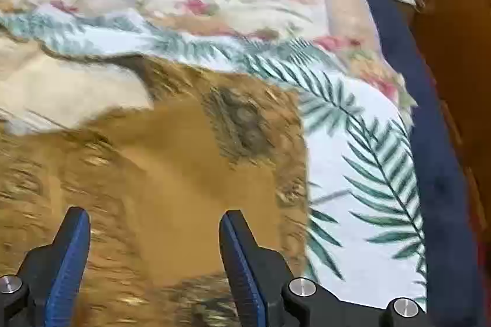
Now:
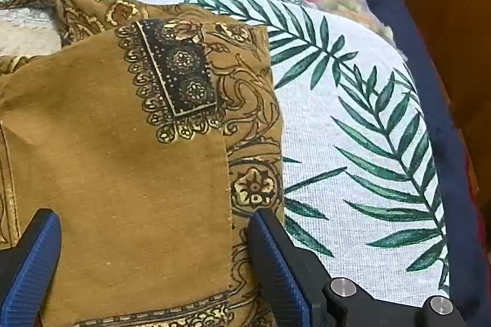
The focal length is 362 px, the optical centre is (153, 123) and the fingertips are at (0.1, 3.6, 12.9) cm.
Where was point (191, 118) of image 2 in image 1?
[250, 155]
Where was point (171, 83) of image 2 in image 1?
[236, 131]
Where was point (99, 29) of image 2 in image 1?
[179, 88]
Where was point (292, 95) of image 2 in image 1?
[315, 140]
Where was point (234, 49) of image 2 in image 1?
[279, 109]
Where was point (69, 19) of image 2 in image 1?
[154, 78]
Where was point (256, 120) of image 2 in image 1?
[293, 158]
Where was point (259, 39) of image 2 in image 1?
[294, 101]
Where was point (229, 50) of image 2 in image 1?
[275, 110]
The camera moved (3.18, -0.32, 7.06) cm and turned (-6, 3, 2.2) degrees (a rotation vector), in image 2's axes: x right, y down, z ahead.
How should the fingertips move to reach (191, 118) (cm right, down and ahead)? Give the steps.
Match in image 1: (250, 155)
Lens distortion: too large to triangulate
Estimated depth: about 13.3 cm
Right of the camera = (x - centre x) * depth / focal length = (191 - 153) * 13.3 / 362 = 1.4 cm
Down from the camera = (y - centre y) * depth / focal length = (118 - 123) * 13.3 / 362 = -0.2 cm
From the fingertips = (right, down, depth) - fingertips = (1.4, -0.2, 13.3) - (0.1, 3.6, 12.9) = (1.3, -3.8, 0.4) cm
Is that point where the fingertips would close? no
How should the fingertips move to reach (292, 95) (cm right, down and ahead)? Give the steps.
Match in image 1: (315, 140)
Lens distortion: too large to triangulate
Estimated depth: about 16.5 cm
Right of the camera: about 6.7 cm
Down from the camera: about -1.3 cm
From the fingertips = (right, down, depth) - fingertips = (6.7, -1.3, 16.5) - (0.1, 3.6, 12.9) = (6.6, -4.9, 3.6) cm
Is that point where the fingertips would close? no
